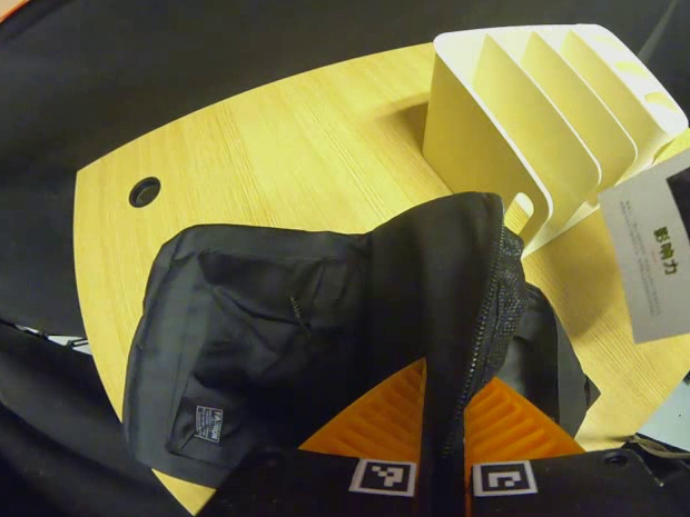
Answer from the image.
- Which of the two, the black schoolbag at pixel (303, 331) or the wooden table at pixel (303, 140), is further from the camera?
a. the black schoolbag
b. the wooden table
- b
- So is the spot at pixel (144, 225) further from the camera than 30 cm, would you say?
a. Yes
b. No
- a
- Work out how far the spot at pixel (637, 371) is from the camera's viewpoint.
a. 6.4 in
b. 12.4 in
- b
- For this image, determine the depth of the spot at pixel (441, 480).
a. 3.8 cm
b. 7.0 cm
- b
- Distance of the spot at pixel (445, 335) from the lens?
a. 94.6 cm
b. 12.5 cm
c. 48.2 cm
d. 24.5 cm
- b
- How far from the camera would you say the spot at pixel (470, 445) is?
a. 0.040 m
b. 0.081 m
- b
